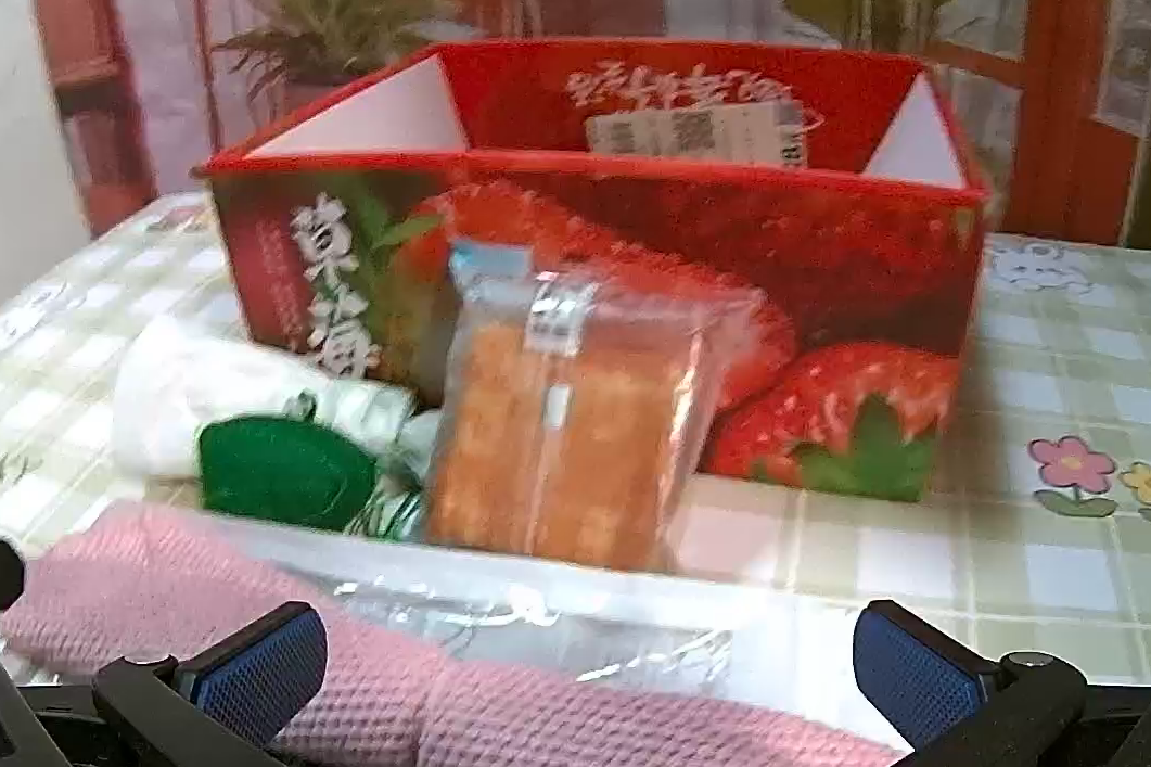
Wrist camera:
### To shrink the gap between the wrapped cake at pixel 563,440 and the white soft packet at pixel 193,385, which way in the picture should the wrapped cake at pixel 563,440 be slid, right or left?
left

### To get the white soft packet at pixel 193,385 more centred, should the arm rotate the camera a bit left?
yes

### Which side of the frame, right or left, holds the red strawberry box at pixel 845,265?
right

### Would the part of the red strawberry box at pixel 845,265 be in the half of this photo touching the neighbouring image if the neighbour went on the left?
no

